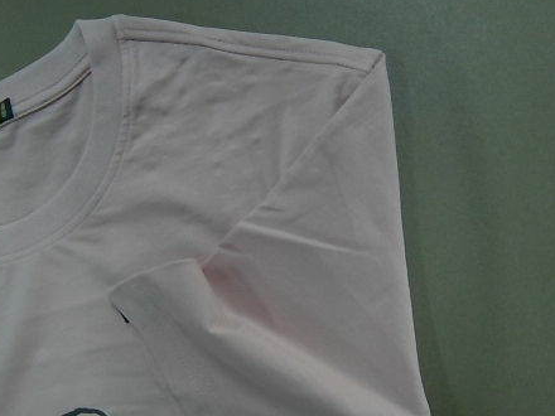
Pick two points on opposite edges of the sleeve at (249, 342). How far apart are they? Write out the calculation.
Physical size ≈ 13.0 cm
Edges: (152, 364), (409, 306)
Size in the image = √((409 − 152)² + (364 − 306)²) = 263 px
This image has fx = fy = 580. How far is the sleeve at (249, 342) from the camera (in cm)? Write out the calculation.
Distance = focal length × physical size ÷ size in the image = 580 × 13.0 ÷ 263 = 28.7 cm
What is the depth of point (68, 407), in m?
0.306
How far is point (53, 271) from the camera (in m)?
0.308
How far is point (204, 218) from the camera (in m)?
0.293
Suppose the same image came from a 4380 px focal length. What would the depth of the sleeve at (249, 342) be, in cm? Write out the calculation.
Distance = focal length × physical size ÷ size in the image = 4380 × 13.0 ÷ 263 = 216.5 cm
